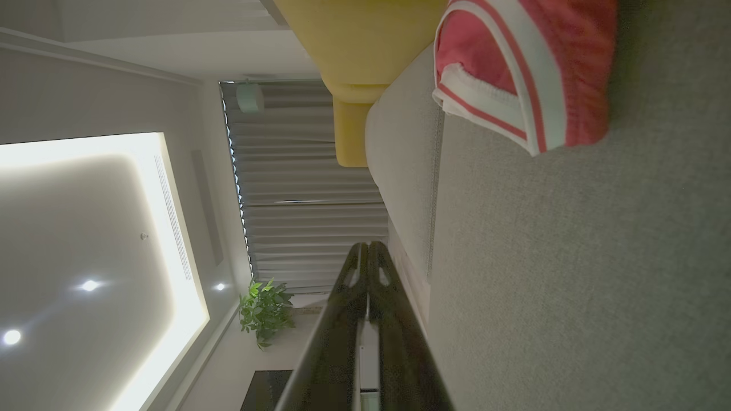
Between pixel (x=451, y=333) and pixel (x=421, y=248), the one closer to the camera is pixel (x=451, y=333).
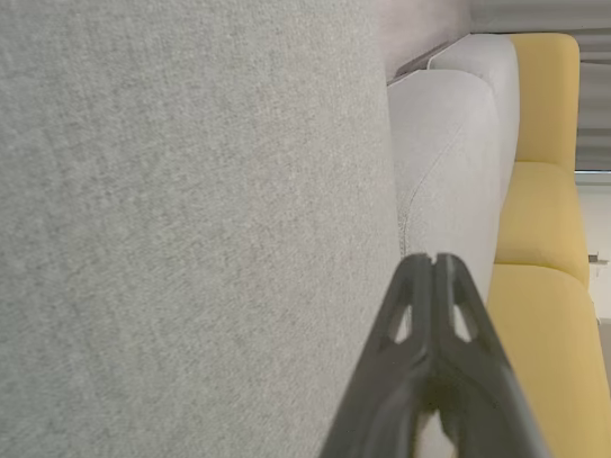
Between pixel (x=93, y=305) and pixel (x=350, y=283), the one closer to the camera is pixel (x=93, y=305).
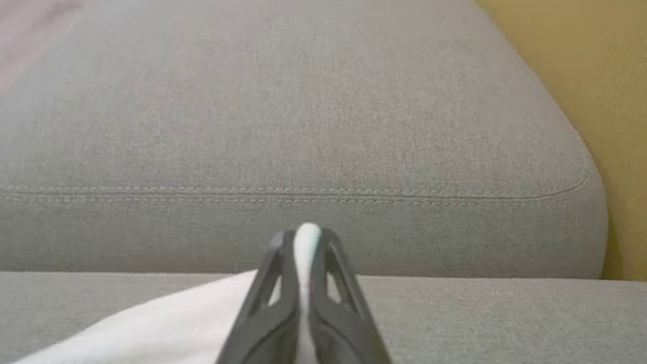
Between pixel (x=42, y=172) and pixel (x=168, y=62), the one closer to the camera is pixel (x=42, y=172).
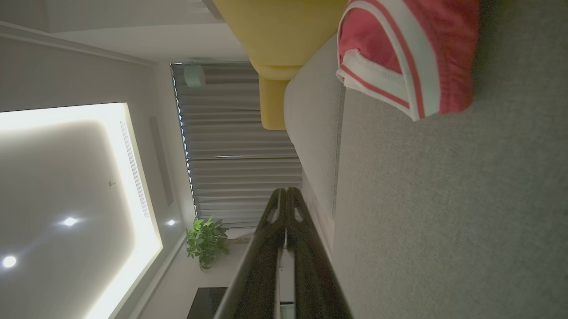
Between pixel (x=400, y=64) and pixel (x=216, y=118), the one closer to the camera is pixel (x=400, y=64).
